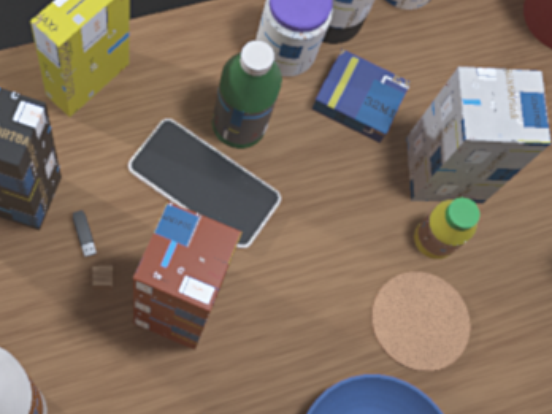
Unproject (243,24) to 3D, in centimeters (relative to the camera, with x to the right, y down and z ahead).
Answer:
(-3.7, -21.0, 106.7)

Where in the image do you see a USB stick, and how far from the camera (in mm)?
[83,232], 958 mm

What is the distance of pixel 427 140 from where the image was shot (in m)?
0.976

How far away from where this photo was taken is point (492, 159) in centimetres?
91.1

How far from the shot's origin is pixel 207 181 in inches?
39.20

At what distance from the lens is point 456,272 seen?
1.014 m

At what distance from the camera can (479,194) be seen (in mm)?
1010

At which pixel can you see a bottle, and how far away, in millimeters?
(246, 95), 902 millimeters

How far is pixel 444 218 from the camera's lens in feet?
3.094

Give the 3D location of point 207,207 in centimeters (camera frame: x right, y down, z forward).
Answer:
(-7.3, 0.0, 98.7)

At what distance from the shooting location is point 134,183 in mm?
992

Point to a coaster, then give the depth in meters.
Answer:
(421, 321), 0.989 meters

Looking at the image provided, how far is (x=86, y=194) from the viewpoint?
981 millimetres
